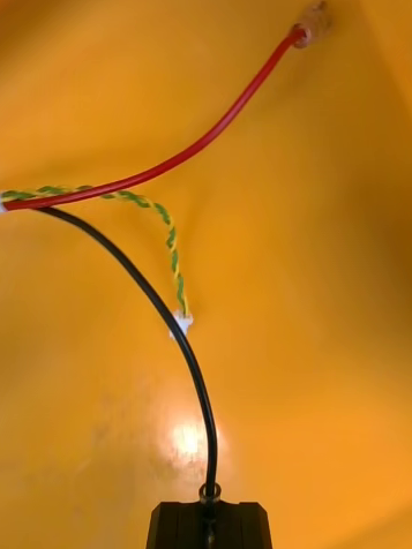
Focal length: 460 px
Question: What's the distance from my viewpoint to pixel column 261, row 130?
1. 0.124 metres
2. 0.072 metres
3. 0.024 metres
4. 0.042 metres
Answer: 1. 0.124 metres

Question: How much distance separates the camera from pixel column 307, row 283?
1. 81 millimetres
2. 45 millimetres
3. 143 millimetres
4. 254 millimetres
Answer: 3. 143 millimetres

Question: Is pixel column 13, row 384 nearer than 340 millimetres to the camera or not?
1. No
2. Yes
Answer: 2. Yes

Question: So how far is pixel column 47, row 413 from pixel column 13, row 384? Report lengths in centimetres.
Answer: 1.6 centimetres.

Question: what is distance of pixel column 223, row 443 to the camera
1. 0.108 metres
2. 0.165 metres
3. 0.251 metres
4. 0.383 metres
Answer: 2. 0.165 metres

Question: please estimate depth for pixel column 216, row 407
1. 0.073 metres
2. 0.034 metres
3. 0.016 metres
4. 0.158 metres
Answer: 4. 0.158 metres

